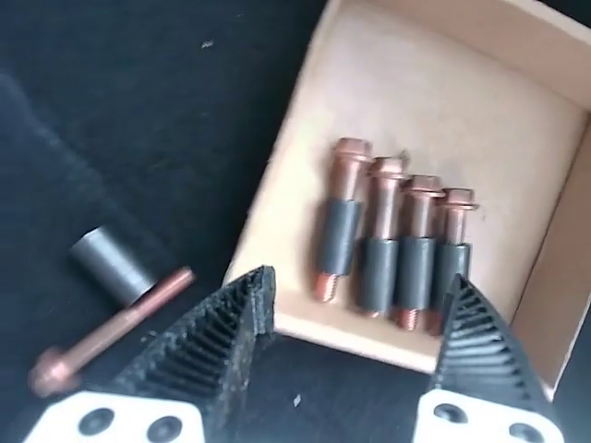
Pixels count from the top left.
**Is the point at column 385, row 97 located more distant from the camera compared to the loose grey sleeve at column 112, row 262? Reply YES or NO.**
YES

**Is distance camera to the loose copper bolt at column 112, row 332 smaller than 43 cm? Reply YES or NO.**
YES

**Is the point at column 30, row 133 nearer the camera than the point at column 409, row 139, or is it the reverse?**
point at column 30, row 133

